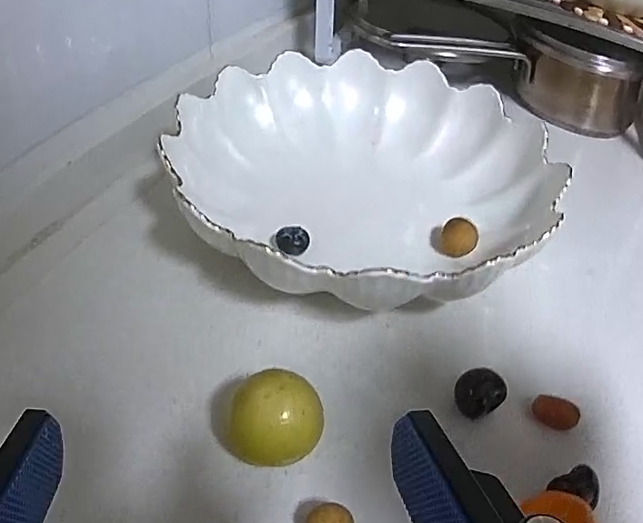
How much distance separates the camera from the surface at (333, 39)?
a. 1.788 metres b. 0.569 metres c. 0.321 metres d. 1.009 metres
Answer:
b
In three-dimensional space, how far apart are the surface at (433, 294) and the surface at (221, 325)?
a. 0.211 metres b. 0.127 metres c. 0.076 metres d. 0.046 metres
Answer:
b
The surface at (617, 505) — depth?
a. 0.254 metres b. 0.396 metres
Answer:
a
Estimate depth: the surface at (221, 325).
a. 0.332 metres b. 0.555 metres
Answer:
a
